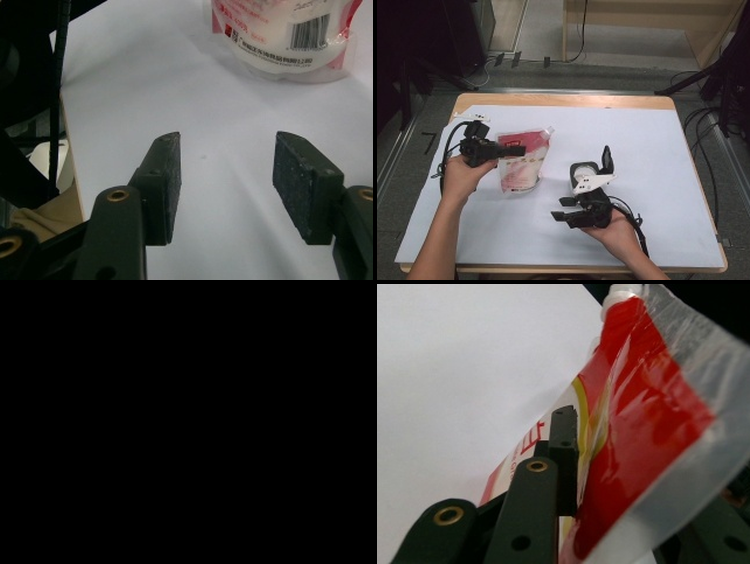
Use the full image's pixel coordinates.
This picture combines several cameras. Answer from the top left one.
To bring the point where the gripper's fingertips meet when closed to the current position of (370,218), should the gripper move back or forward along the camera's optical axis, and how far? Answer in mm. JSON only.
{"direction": "back", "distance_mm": 55}

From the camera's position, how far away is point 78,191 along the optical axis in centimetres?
21.8

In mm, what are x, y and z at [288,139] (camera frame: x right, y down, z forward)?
(38, 0, 92)

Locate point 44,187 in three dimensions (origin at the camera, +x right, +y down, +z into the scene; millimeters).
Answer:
(-234, 78, 440)

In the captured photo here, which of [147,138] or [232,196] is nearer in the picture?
[232,196]

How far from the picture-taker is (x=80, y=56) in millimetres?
335

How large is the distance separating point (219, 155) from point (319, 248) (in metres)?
0.086

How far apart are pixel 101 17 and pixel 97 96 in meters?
0.164

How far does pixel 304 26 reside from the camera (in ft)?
0.483

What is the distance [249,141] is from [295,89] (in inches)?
2.26

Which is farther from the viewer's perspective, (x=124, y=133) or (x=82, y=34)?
(x=82, y=34)

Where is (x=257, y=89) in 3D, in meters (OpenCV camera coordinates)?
(0.058, -0.042, 0.205)

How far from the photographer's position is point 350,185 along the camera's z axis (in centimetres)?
14.3

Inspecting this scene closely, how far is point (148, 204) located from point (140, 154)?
14.2 centimetres

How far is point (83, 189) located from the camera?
0.218 meters

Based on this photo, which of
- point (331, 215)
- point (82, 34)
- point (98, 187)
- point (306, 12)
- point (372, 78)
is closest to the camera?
point (331, 215)

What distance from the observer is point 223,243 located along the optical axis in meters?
0.154

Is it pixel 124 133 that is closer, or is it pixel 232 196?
pixel 232 196

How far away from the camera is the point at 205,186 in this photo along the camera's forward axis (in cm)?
17.7

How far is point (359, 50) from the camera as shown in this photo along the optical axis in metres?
0.190

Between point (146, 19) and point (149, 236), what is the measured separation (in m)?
0.312

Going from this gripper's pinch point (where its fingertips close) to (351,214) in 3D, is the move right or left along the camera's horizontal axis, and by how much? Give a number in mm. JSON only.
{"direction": "right", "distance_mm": 24}

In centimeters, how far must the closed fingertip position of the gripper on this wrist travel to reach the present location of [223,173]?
6.9

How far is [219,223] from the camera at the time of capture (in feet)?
0.526

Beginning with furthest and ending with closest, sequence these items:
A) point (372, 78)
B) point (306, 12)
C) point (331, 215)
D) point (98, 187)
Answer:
point (98, 187)
point (372, 78)
point (306, 12)
point (331, 215)

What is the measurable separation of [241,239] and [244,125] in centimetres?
8.3

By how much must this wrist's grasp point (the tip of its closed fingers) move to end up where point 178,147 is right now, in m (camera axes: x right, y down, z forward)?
(-0.022, -0.003, 0.009)
